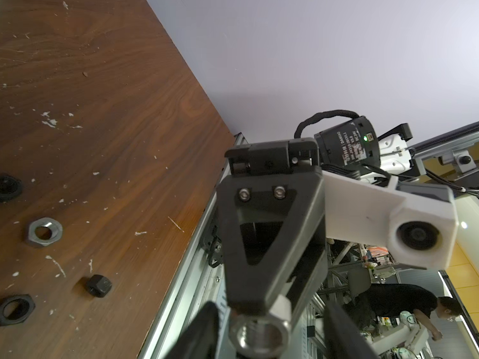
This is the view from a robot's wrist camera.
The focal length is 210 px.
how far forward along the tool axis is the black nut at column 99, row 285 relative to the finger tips 9.2 cm
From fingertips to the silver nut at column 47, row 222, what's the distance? 24.1 cm
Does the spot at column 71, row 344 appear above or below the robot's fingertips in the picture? below
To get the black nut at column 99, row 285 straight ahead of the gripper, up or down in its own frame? down
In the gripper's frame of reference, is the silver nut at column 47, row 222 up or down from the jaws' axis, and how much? 3.6 cm down
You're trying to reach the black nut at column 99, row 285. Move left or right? left
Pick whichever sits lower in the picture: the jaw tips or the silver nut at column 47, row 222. the jaw tips
